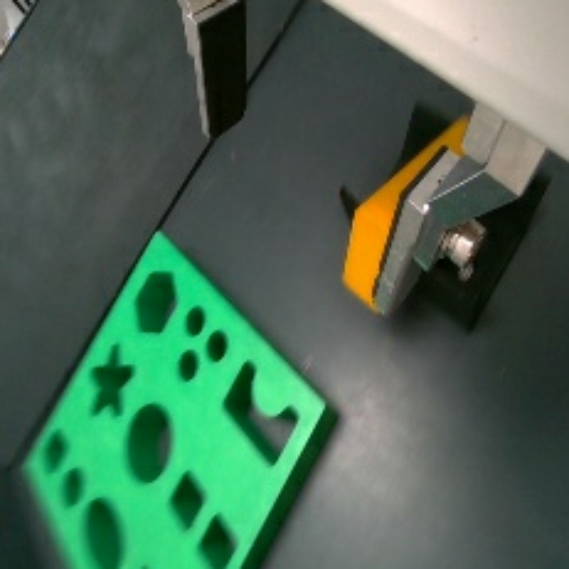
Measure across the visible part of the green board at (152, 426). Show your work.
Real span ≈ 24.4 cm
Opposite edges: (72, 381), (289, 504)
Apparent span = √((289 - 72)² + (504 - 381)²) = 249 px
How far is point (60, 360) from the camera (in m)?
0.466
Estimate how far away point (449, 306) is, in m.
0.308
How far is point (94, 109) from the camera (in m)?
0.434
